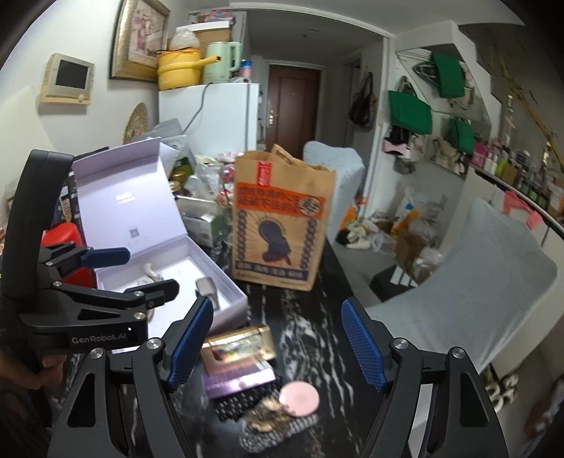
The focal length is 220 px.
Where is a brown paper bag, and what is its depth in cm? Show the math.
Position in the image: (282, 196)
Edges: (234, 209), (326, 223)
Apparent size = √((326 - 234)² + (223 - 209)²) = 93 px
True size ≈ 14.8 cm
Distance = focal length · true size / apparent size = 220 · 14.8 / 93 = 35.0 cm
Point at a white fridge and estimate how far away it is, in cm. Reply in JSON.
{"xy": [224, 126], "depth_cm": 93.3}
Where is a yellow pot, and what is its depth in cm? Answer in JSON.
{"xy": [179, 67], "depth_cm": 68.8}
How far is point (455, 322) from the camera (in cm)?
49.6
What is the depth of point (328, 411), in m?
0.219
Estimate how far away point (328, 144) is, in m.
3.233
